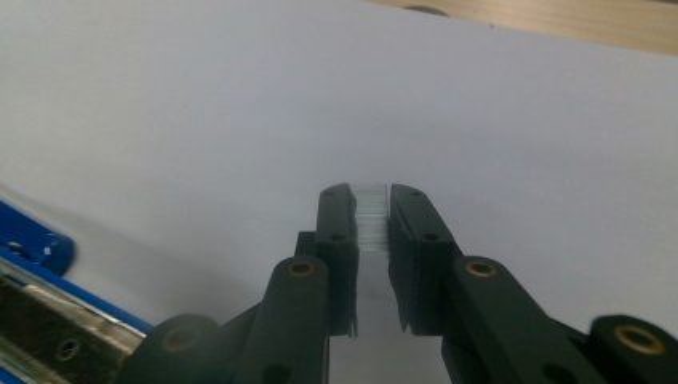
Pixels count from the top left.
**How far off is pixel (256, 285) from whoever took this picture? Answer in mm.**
About 128 millimeters.

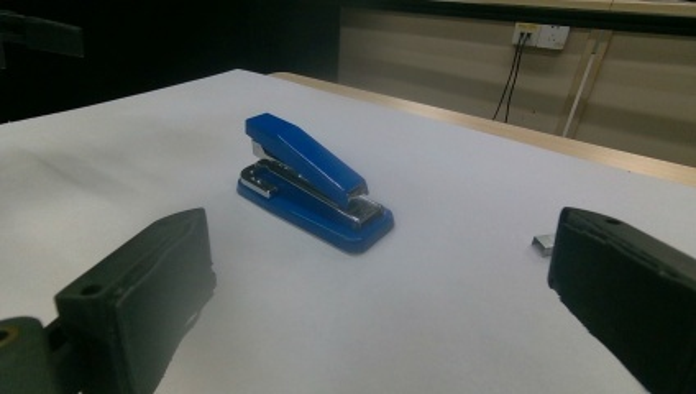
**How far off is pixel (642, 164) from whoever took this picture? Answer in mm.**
About 388 millimeters.

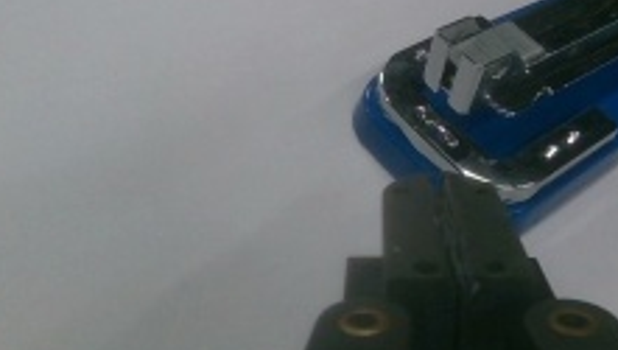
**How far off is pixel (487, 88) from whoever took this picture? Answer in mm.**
About 134 millimeters.

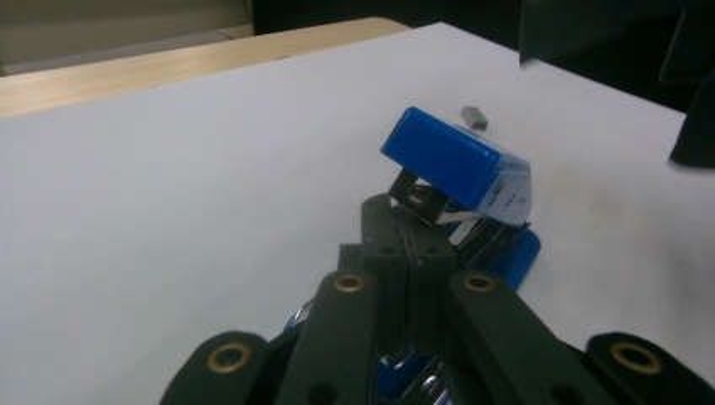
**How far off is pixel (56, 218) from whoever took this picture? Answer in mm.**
About 153 millimeters.

